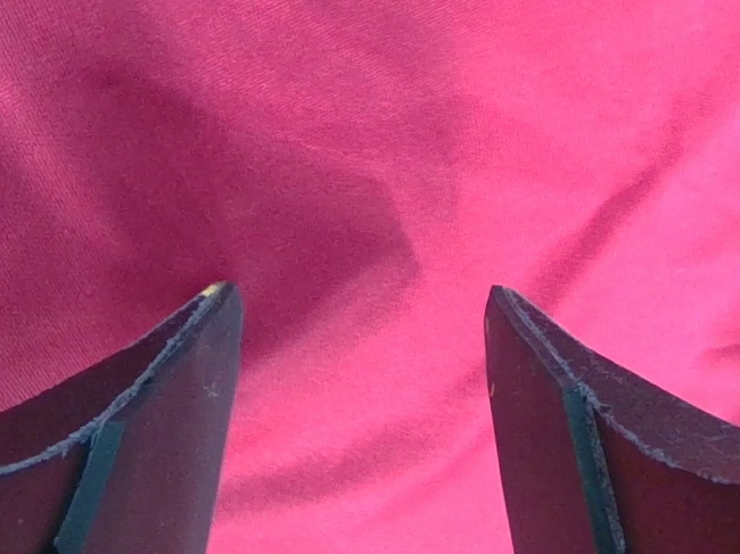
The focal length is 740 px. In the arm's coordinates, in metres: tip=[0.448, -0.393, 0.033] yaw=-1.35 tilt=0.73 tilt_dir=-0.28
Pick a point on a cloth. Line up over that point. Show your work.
Cloth: pixel (372, 54)
Where the gripper would land: (335, 281)
Offset right in the picture ≈ 0.008 m
Offset up in the picture ≈ 0.049 m
Picture right, in the arm's axes = (cos(yaw), sin(yaw)) = (cos(-1.35), sin(-1.35)) = (0.219, -0.976)
Picture up, in the arm's axes = (-sin(yaw), cos(yaw)) = (0.976, 0.219)
Move = offset right · picture right + offset up · picture up = 0.008 · (0.219, -0.976) + 0.049 · (0.976, 0.219) = (0.050, 0.003) m
Goal = tip + move = (0.448, -0.393) + (0.050, 0.003) = (0.498, -0.390) m
Distance to move = √(0.050² + 0.003²) = 0.050 m
Lined up already (within 0.02 m)? 0.050 ≥ 0.02, so no
